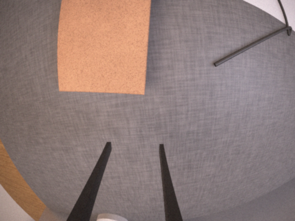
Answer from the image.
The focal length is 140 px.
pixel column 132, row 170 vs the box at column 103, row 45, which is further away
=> Pixel column 132, row 170
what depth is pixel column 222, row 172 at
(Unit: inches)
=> 9 inches
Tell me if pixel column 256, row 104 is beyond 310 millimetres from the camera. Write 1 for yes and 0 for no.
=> 0
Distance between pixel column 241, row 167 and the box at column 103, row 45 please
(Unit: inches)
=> 12 inches
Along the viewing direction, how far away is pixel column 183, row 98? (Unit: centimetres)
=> 17 centimetres
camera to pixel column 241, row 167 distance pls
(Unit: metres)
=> 0.22 metres
